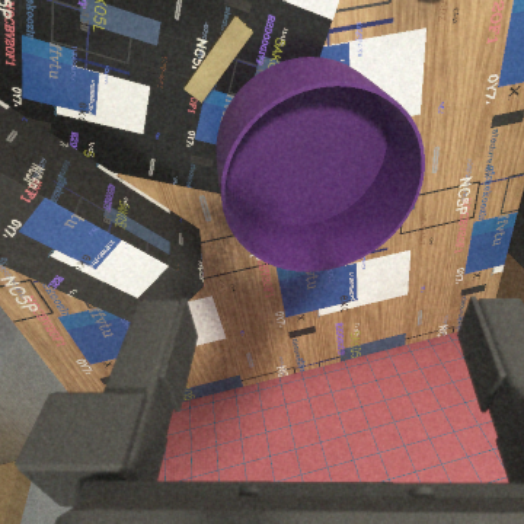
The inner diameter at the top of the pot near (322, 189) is 0.191 meters.
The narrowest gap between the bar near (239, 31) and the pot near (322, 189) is 0.023 meters.
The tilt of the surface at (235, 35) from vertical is 89 degrees.
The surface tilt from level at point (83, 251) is 0 degrees.
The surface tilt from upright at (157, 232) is 0 degrees.
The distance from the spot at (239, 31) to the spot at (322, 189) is 0.191 meters.
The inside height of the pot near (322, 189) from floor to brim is 0.085 meters.
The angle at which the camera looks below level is 51 degrees.
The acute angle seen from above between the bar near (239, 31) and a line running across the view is 51 degrees.
